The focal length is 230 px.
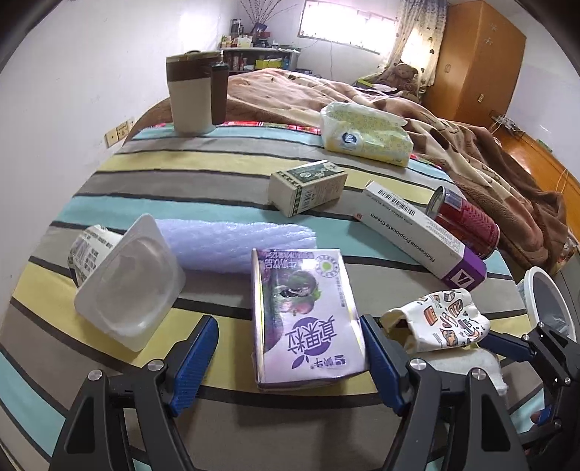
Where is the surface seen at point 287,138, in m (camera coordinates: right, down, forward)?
(-0.004, -0.144, 0.318)

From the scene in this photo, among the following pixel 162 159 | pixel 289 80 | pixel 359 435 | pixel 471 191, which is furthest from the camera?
pixel 289 80

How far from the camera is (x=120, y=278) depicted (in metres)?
0.087

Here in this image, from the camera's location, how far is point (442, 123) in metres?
0.709

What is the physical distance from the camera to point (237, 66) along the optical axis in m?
1.780

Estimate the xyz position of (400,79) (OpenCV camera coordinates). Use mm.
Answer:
(1133, -1666, 1780)

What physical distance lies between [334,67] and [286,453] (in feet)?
9.104

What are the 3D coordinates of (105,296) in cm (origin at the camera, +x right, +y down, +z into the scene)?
(-8.6, 2.6, 7.8)

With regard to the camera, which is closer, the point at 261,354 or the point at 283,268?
the point at 261,354

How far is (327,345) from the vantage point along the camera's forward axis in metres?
0.091

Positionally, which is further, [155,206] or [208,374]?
[155,206]

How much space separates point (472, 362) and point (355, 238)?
0.455ft

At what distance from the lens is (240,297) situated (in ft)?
0.454

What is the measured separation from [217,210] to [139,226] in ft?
0.327

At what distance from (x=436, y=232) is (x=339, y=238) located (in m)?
0.083

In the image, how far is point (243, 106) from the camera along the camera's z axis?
0.478 metres

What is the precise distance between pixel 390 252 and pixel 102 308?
8.13 inches

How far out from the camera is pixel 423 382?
0.057 m

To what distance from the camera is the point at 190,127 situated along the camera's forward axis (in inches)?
11.35

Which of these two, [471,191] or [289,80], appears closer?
[471,191]

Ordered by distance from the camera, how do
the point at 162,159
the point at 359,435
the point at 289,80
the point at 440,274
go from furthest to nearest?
the point at 289,80 → the point at 162,159 → the point at 440,274 → the point at 359,435

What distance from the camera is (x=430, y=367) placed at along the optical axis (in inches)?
2.53

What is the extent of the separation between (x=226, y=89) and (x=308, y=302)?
0.285 metres
